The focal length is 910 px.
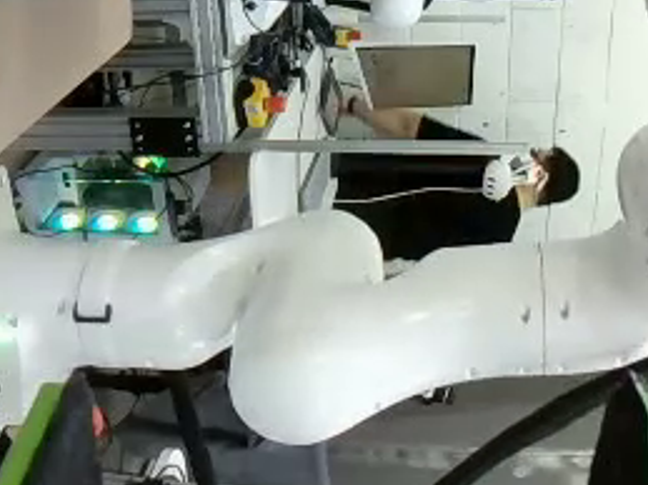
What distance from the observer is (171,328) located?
0.718 m

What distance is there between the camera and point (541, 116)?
317.4 centimetres

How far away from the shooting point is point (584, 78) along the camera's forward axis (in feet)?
10.147

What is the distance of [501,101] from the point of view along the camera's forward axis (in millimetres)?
3176
